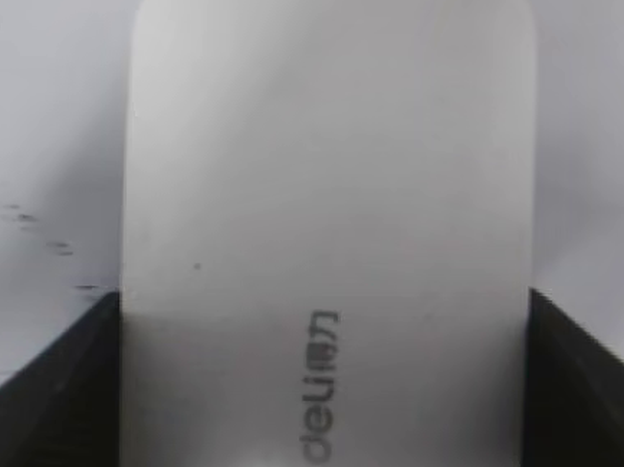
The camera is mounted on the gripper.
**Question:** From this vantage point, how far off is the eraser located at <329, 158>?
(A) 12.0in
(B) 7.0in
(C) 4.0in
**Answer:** C

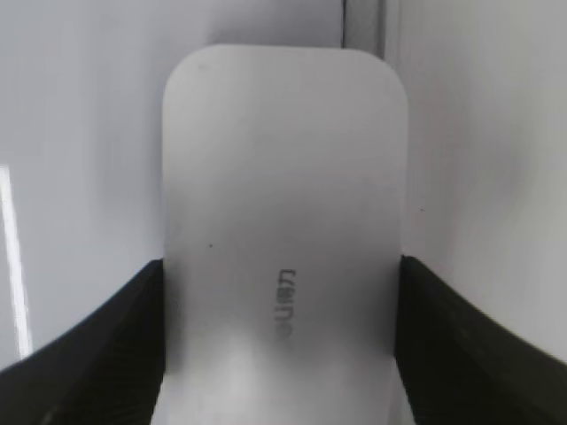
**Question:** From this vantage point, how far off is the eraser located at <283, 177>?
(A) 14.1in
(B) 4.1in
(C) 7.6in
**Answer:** B

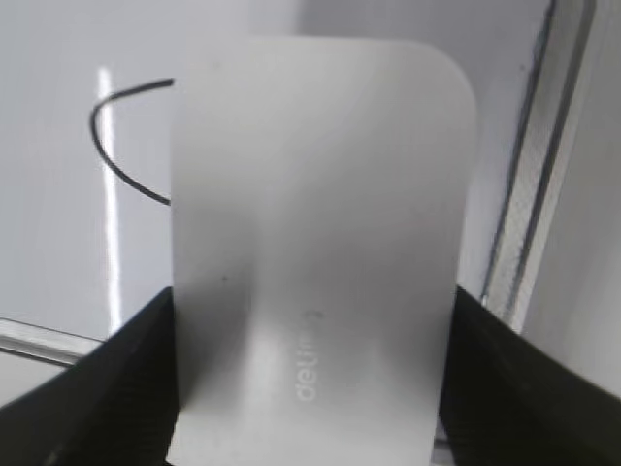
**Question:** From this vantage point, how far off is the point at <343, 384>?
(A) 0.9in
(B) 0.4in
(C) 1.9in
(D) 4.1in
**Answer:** D

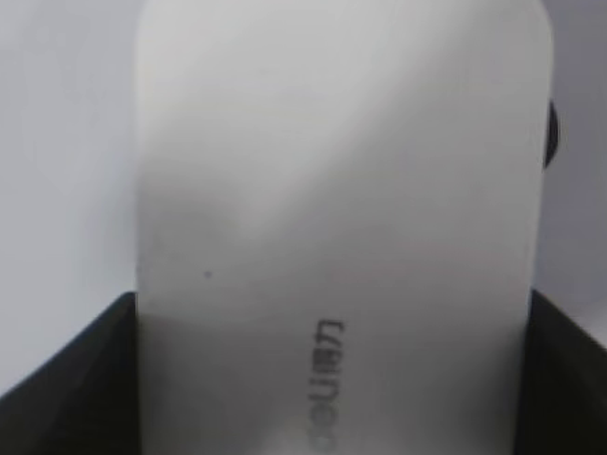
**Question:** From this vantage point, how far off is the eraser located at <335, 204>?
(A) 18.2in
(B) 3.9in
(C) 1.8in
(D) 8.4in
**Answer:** B

